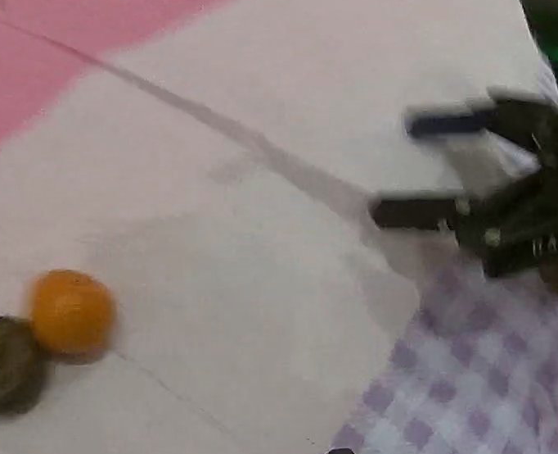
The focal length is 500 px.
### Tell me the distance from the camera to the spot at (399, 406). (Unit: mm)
227 mm

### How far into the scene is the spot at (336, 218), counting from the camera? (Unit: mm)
278 mm

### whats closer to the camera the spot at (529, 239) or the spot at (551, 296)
The spot at (529, 239)

